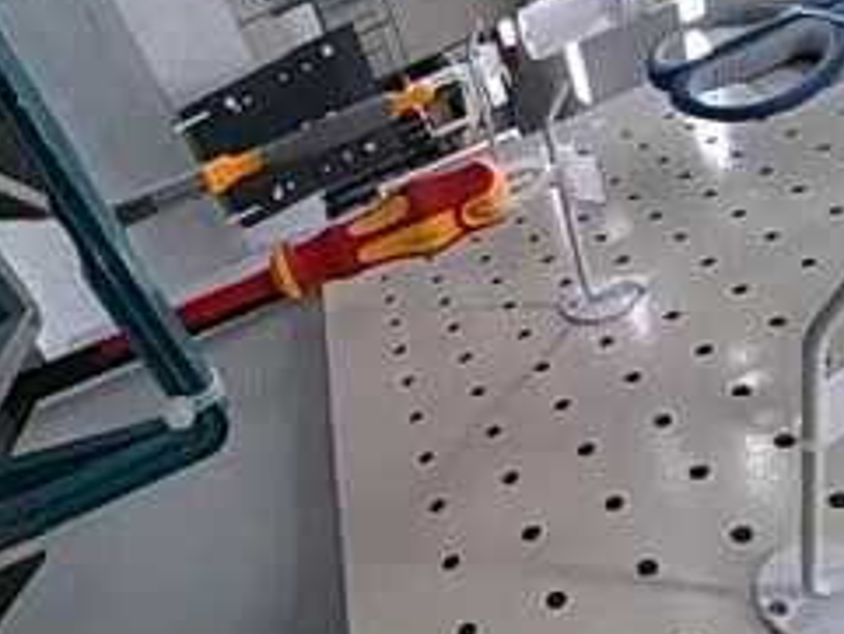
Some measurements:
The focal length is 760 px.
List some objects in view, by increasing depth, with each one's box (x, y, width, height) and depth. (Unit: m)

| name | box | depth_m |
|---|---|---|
| white metal hook | [515, 81, 133, 245] | 0.344 |
| orange black screwdriver | [116, 81, 322, 143] | 0.462 |

